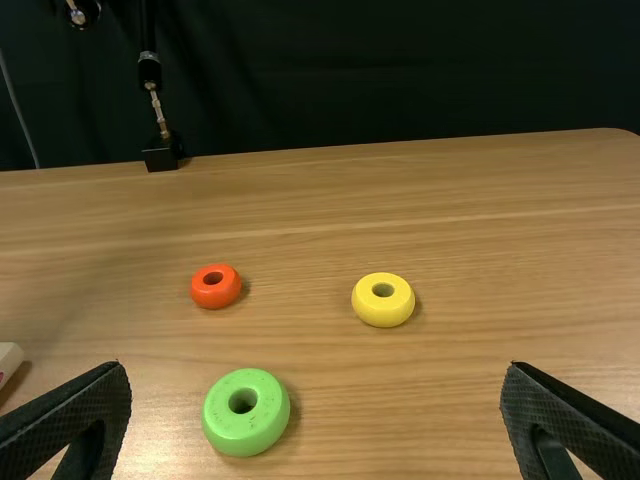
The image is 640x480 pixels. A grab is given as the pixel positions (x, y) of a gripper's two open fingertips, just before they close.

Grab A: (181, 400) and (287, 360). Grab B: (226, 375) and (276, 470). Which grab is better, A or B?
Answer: B

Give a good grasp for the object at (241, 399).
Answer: [[188, 442], [303, 394]]

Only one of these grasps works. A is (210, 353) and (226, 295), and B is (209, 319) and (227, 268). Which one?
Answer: B

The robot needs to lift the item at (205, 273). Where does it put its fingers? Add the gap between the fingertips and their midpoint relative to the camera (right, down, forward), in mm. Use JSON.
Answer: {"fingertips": [[180, 304], [253, 281]], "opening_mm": 65, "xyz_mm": [-83, 44, 338]}

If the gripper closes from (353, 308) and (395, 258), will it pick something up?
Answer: No

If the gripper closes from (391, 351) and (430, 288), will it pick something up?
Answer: No

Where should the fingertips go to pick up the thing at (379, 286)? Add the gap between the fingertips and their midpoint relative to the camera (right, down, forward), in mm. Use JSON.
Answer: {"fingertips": [[339, 303], [428, 309]], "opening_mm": 70, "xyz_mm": [55, 52, 309]}

